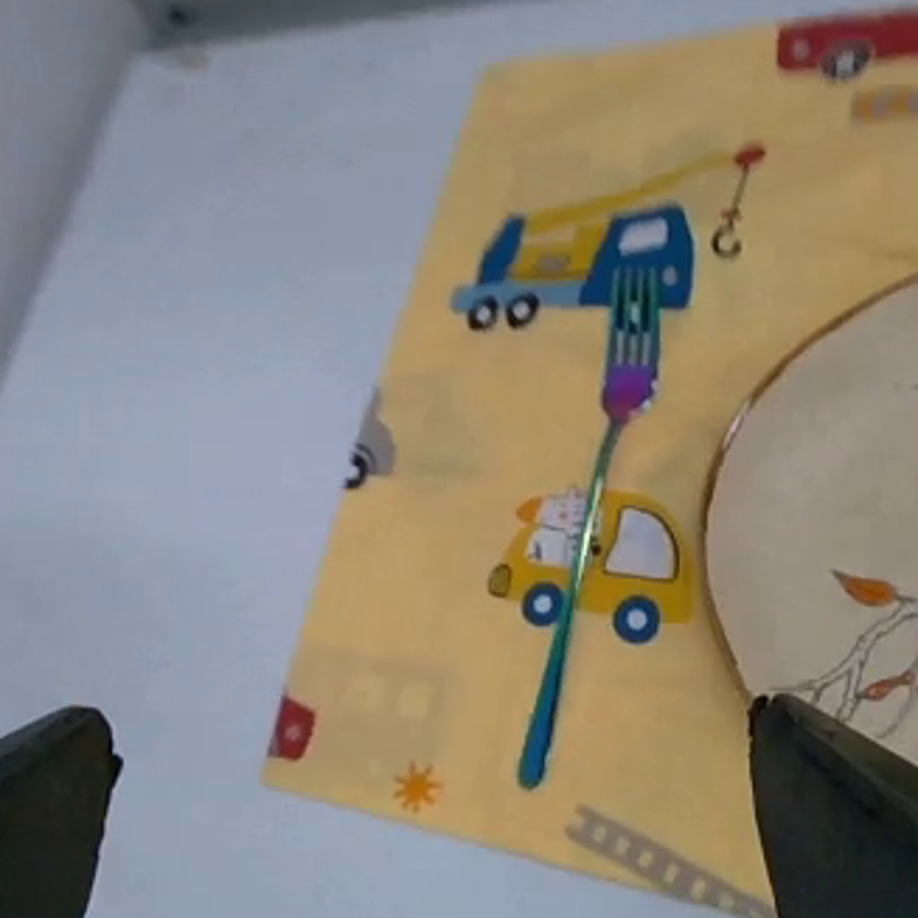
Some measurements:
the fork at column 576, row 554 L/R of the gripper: right
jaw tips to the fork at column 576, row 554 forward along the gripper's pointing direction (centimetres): 21.0
